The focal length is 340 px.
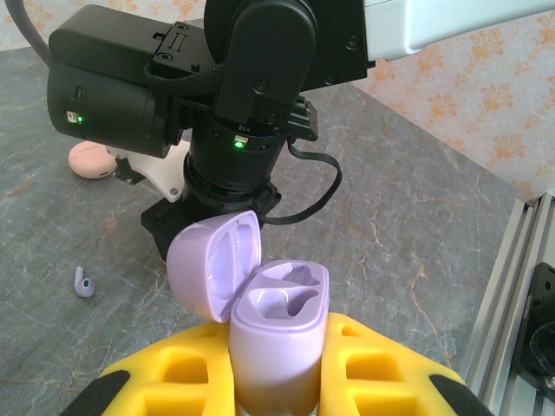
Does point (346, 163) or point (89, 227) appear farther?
point (346, 163)

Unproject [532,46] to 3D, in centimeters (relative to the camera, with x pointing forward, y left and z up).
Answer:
(54.4, -41.6, 26.1)

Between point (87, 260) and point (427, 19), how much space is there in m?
0.322

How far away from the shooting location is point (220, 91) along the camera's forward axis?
0.481 feet

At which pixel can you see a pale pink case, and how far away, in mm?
(91, 159), 370 mm

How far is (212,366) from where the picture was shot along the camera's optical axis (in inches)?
2.57

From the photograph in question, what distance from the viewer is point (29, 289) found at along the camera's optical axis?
0.287 m

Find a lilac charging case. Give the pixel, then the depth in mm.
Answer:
[277,334], 64 mm

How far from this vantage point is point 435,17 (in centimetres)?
13.6

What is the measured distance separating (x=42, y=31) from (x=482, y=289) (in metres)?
0.720

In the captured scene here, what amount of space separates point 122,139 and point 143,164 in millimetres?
89

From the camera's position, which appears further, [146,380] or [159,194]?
[159,194]

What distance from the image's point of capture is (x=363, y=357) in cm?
7.0

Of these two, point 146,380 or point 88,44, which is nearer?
point 146,380

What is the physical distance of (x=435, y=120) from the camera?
0.688m

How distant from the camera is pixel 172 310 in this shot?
307 mm

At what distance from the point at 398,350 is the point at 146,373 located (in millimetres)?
50

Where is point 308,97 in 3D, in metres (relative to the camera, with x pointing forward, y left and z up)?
(0.619, -0.064, 0.202)

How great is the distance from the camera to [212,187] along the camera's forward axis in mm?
220
